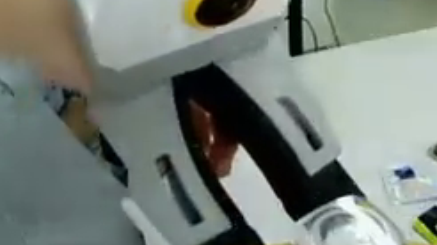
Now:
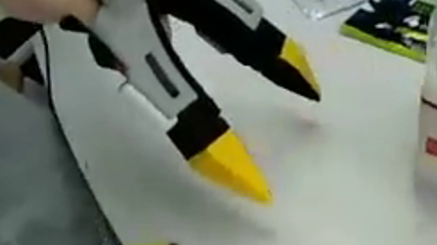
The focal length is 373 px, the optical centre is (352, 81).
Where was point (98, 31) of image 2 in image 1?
moved
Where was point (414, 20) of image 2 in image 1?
out of view
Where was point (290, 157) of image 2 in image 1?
out of view
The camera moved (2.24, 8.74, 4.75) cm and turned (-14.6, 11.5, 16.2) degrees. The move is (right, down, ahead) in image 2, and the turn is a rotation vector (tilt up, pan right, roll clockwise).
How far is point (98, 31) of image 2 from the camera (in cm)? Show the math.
In image 1: it moved, so can't triangulate
Depth by eye ≈ 14.9 cm
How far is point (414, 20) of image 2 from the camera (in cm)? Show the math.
In image 1: out of view, so can't triangulate
Depth by eye ≈ 34.6 cm
